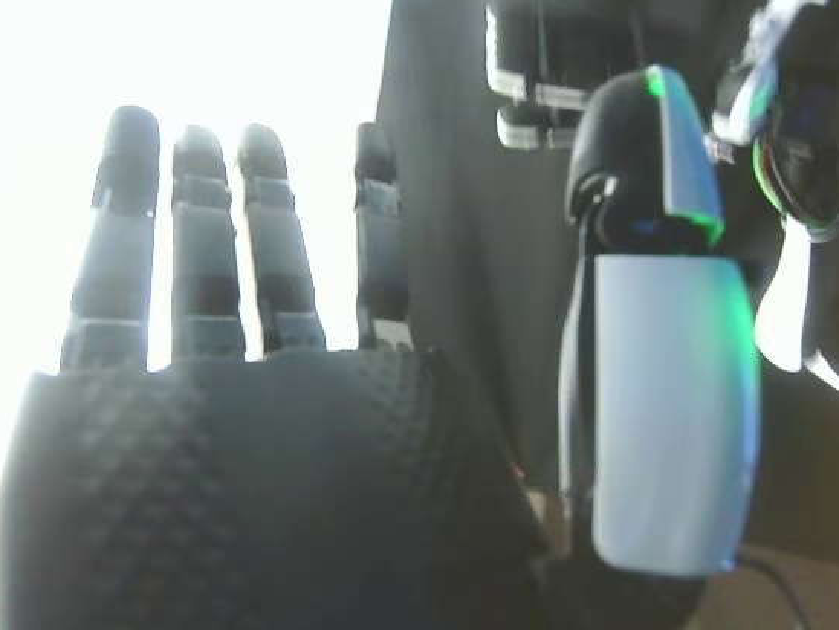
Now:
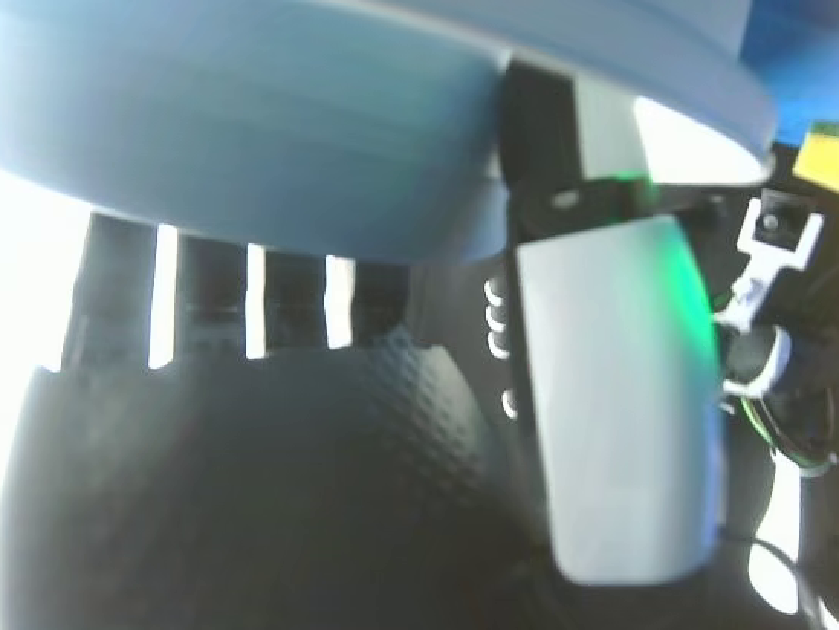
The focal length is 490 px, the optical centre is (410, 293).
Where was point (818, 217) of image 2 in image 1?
out of view
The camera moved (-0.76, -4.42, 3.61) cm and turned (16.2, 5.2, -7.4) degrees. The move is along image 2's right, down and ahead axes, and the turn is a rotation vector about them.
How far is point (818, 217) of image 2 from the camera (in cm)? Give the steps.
Same point in image 1: out of view, so can't triangulate
Depth by eye ≈ 30.6 cm
